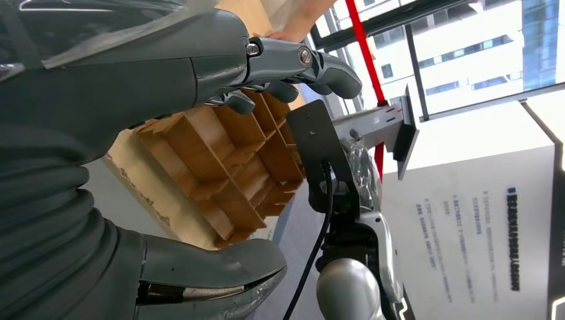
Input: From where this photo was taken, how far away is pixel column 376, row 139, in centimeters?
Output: About 141.8 cm.
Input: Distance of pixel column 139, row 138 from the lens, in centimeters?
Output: Roughly 33.3 cm from the viewpoint.
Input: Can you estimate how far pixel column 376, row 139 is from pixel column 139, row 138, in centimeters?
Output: Around 125.1 cm.
